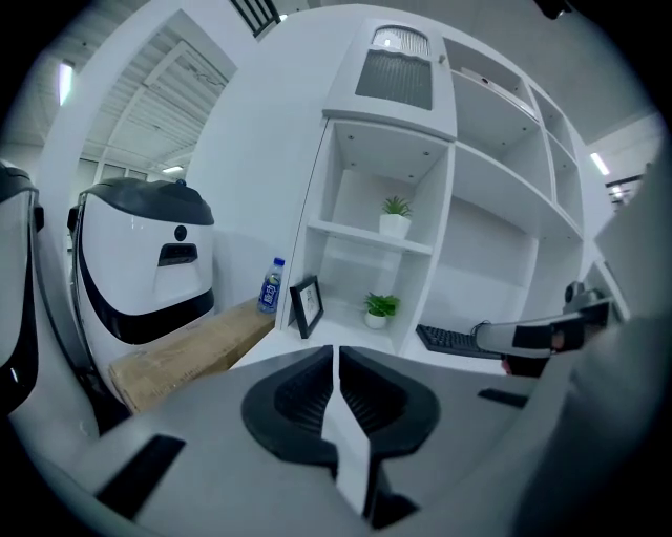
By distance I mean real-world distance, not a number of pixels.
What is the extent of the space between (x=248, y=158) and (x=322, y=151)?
666mm

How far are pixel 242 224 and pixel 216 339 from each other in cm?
57.3

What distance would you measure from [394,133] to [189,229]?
0.686 meters

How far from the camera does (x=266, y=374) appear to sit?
2.50 inches

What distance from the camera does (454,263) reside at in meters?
0.515

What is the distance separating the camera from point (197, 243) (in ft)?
1.628

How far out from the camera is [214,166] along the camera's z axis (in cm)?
72.4

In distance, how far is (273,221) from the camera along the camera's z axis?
68.1 centimetres

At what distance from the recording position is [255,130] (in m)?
0.653

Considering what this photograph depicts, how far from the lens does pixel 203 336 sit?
0.327 m

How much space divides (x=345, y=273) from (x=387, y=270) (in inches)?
6.50

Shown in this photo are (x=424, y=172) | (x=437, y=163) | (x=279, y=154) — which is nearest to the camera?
(x=437, y=163)

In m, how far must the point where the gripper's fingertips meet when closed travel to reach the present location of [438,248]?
0.269

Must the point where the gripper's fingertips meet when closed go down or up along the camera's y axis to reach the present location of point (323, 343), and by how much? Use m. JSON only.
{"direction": "down", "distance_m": 0.111}

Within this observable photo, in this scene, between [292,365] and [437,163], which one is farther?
[437,163]

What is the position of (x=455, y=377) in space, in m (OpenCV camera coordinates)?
(0.050, 0.045, 0.049)

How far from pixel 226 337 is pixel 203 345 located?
69 millimetres

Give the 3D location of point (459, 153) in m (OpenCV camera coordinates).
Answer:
(0.290, -0.268, 0.262)

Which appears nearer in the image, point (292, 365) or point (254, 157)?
point (292, 365)

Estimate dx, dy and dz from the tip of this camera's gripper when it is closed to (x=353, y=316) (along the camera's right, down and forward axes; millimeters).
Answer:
(50, 95, 368)

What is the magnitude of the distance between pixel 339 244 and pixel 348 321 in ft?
1.000

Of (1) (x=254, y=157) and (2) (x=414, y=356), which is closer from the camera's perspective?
(2) (x=414, y=356)

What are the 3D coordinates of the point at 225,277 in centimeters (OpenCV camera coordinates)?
(-59.6, 4.8, 76.4)

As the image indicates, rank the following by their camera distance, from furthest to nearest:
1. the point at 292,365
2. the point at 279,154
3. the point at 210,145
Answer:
the point at 210,145 → the point at 279,154 → the point at 292,365

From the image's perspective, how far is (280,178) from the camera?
652mm

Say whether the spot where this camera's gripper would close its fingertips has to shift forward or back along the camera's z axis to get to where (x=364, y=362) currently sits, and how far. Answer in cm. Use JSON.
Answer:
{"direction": "back", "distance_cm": 2.7}

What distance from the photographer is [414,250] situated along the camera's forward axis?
0.932 feet
